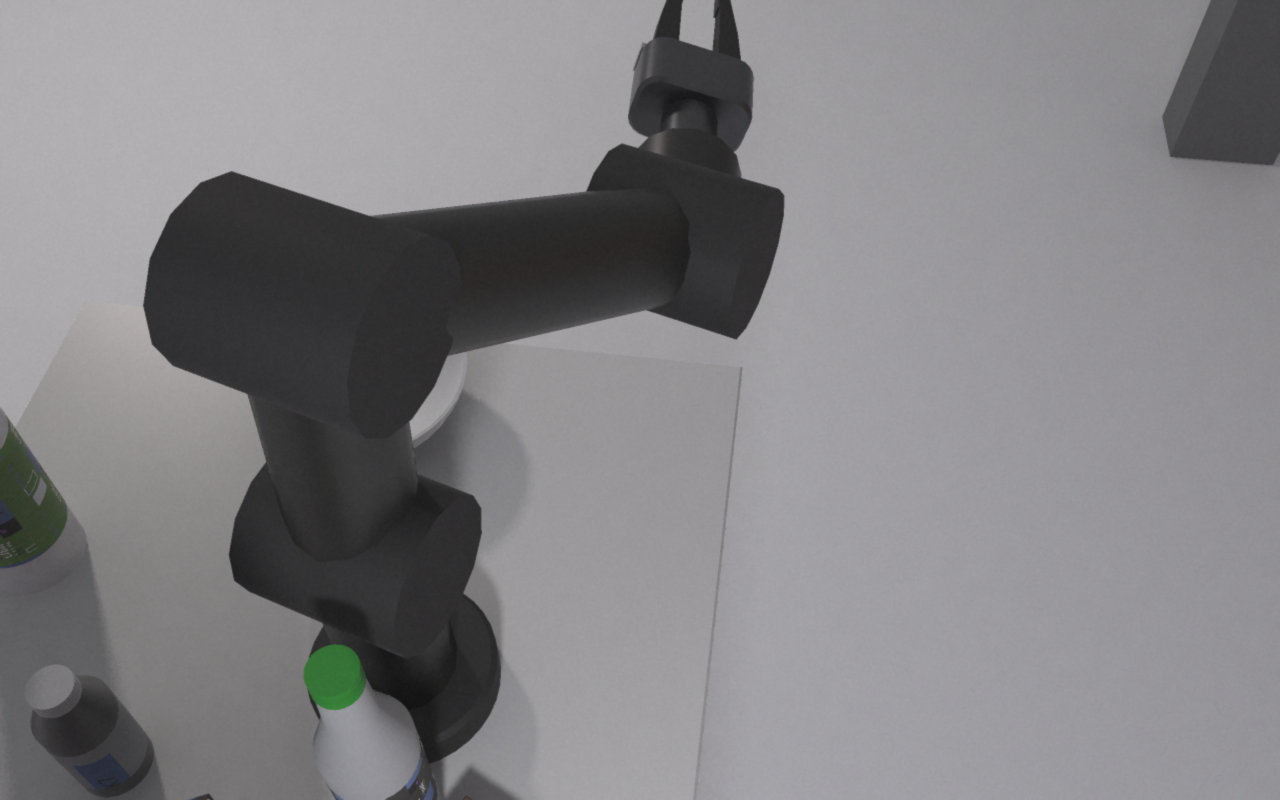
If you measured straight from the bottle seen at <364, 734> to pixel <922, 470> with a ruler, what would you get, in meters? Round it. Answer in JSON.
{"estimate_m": 1.3}
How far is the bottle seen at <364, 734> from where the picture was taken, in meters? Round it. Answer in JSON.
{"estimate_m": 0.7}
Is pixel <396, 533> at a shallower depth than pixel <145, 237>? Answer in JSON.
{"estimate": true}
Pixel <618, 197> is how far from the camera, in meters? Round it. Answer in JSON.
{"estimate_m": 0.7}
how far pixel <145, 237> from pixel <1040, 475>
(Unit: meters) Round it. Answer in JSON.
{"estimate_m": 1.5}
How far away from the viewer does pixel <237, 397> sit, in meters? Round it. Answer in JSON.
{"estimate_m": 1.1}
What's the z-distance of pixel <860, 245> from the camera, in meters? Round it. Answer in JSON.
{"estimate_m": 2.1}
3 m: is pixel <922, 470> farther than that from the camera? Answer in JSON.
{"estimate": false}
